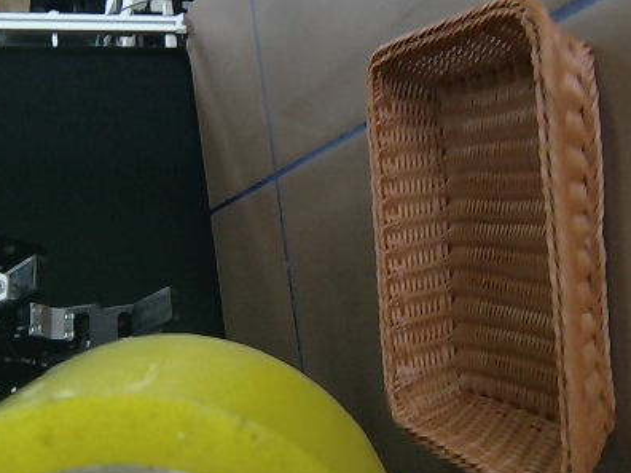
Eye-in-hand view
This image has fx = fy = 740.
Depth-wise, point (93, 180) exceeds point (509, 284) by thirty-two inches.
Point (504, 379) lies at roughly twenty-four inches from the camera.
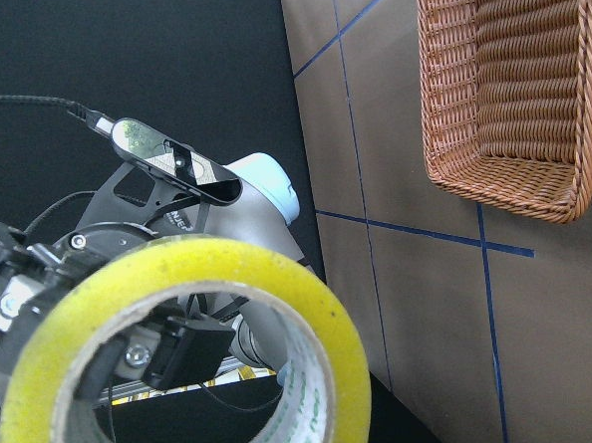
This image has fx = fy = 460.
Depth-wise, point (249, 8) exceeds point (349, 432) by forty-four inches.
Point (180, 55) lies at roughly fifty inches from the camera.
